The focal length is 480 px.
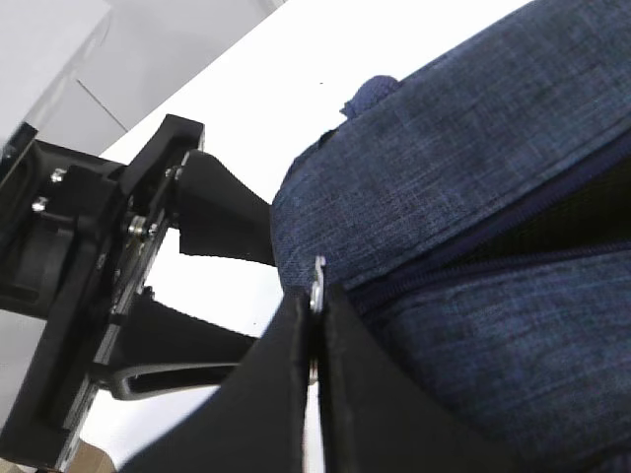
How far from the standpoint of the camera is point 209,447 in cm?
6.1

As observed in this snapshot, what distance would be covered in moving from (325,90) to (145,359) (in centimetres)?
44.1

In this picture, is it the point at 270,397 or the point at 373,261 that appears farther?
the point at 373,261

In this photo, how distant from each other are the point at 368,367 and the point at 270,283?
1.057ft

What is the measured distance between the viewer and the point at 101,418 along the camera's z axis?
389 mm

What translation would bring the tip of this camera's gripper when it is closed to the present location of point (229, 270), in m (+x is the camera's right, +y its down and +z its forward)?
(-0.078, 0.021, 0.311)

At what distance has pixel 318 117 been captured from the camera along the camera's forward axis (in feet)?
1.720

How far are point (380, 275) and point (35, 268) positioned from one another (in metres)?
0.118

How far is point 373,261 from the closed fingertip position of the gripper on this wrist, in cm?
2.1

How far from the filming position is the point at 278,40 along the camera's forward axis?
27.34 inches

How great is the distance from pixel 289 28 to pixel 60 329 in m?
0.640

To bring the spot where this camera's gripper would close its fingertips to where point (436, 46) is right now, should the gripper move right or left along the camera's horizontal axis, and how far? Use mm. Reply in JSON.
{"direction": "right", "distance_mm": 125}

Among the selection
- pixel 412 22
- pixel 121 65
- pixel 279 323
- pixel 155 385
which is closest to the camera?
pixel 279 323

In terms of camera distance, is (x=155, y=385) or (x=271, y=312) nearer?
(x=155, y=385)

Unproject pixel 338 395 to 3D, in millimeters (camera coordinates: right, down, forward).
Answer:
(3, 27, 75)

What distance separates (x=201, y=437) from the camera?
64 millimetres

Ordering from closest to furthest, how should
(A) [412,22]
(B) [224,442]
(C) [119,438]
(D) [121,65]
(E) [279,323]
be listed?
(B) [224,442] < (E) [279,323] < (C) [119,438] < (A) [412,22] < (D) [121,65]

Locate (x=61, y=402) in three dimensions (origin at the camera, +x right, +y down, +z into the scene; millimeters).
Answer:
(-79, 56, 150)

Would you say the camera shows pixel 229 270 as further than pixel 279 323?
Yes

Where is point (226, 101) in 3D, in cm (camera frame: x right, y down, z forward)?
(-12.3, -15.8, 65.1)

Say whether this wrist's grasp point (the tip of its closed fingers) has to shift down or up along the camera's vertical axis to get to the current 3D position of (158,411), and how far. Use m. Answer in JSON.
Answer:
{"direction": "down", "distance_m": 0.120}

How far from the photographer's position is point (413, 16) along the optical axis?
56.8cm

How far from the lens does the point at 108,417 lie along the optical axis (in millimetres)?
386

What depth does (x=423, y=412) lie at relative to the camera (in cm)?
6.9

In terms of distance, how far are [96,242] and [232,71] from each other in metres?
0.587

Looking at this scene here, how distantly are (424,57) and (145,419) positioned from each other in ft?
1.385

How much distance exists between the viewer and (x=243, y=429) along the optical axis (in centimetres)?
6.5
